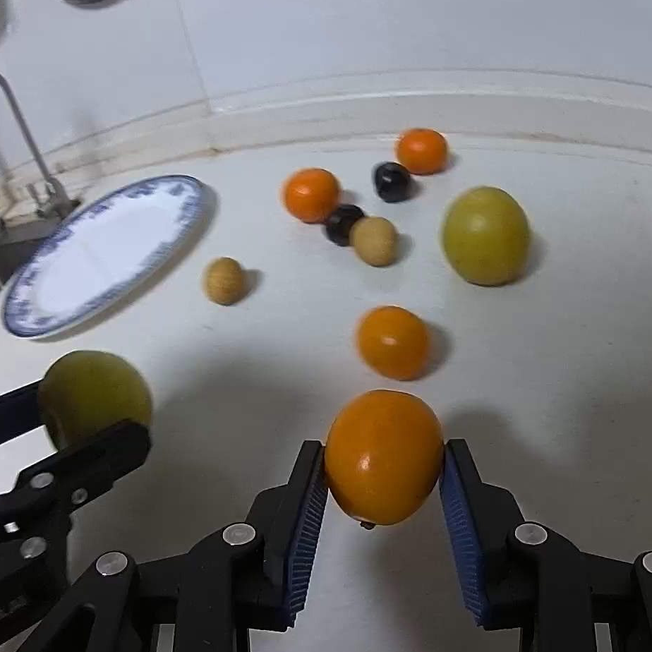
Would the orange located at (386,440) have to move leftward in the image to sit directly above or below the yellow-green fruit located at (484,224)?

no

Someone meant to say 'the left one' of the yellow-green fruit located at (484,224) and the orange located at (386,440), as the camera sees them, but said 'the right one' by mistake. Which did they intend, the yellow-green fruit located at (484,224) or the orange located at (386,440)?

the orange

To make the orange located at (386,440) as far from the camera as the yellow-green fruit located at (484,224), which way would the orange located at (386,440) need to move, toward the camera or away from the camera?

away from the camera

